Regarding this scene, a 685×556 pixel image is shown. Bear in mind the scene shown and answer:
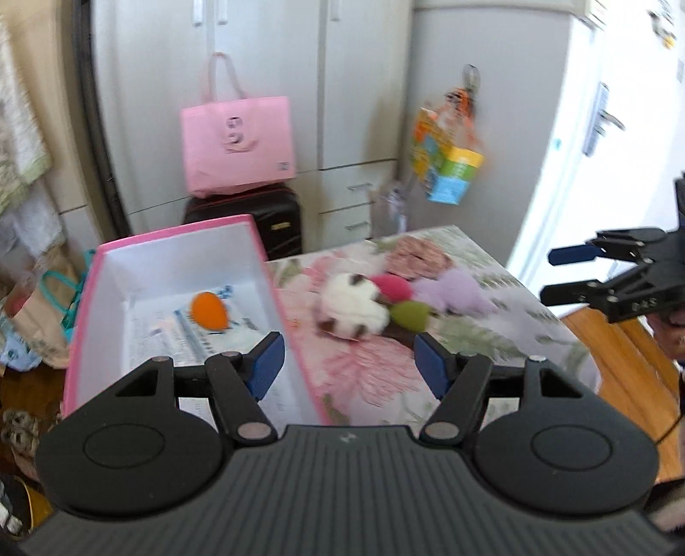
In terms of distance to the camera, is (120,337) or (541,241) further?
(541,241)

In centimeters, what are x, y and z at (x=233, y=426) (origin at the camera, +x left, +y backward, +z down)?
(2.5, -6.2, 3.6)

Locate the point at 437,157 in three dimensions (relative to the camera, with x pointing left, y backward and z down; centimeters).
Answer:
(-26.8, -87.2, -31.2)

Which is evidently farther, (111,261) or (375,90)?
(375,90)

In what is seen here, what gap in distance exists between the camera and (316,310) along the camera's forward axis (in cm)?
41.0

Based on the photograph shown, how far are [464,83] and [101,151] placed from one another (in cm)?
115.5

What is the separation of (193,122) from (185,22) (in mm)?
316

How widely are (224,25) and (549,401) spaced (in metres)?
1.017

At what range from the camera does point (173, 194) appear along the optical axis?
91.0cm

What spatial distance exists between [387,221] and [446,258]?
2.818ft

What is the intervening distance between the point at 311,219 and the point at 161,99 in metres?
0.725

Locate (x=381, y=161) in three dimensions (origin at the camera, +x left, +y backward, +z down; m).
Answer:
(-0.144, -1.237, -0.411)

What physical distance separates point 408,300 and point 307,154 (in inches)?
32.70

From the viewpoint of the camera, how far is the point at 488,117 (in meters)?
0.780

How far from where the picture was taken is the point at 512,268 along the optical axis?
867 mm

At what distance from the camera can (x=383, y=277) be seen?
0.413m

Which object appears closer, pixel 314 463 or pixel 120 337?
pixel 314 463

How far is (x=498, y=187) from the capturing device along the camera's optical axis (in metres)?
0.810

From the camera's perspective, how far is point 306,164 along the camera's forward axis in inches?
42.89

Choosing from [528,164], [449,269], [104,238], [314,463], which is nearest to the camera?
[314,463]

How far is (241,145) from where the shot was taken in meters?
0.819

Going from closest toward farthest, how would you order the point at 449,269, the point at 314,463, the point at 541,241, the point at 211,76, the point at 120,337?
the point at 314,463 < the point at 120,337 < the point at 449,269 < the point at 211,76 < the point at 541,241

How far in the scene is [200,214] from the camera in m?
0.831
